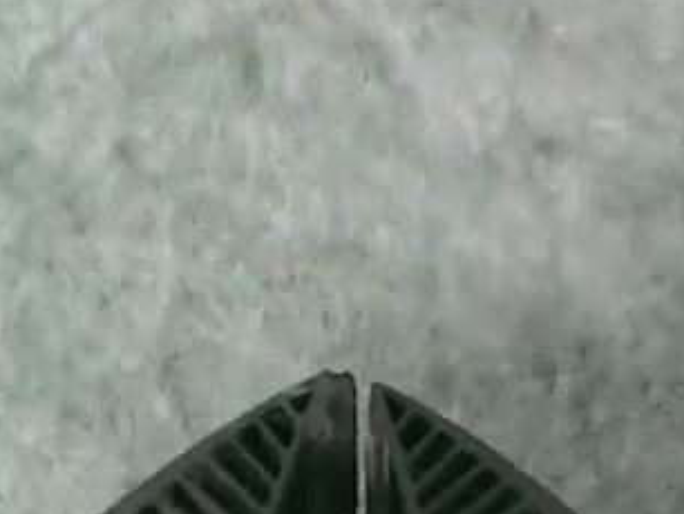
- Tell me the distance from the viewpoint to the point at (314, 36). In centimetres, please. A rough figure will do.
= 17
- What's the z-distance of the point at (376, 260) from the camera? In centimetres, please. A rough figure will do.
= 16
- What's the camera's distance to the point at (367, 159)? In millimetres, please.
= 166
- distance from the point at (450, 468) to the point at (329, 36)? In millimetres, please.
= 86
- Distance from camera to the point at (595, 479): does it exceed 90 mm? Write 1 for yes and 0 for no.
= 1
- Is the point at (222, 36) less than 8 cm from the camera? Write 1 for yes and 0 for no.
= 0
